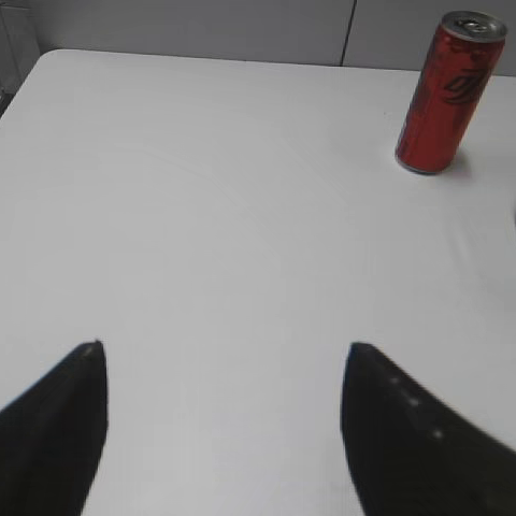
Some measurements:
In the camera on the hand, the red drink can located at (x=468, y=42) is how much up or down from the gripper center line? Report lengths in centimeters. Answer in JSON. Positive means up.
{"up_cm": 7.4}
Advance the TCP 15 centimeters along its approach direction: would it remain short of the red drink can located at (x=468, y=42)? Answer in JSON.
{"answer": true}
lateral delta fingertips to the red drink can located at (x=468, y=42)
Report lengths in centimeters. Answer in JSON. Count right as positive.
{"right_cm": 20.1}
